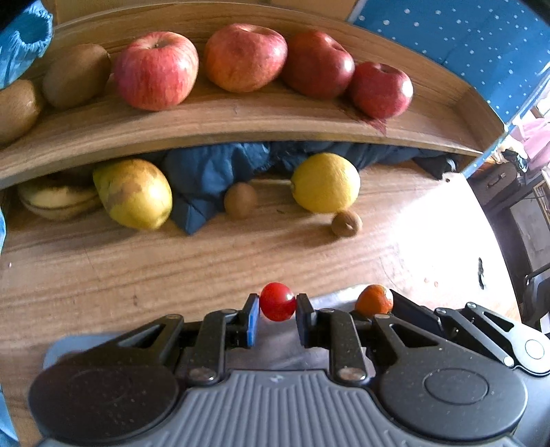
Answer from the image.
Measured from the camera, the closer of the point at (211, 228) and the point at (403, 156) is the point at (211, 228).
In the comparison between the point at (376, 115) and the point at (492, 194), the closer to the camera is the point at (376, 115).
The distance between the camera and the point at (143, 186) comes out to 15.3 cm.
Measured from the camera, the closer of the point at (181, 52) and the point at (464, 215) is the point at (181, 52).
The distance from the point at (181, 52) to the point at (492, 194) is 224.1 cm.
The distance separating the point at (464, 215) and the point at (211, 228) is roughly 37.2 cm.
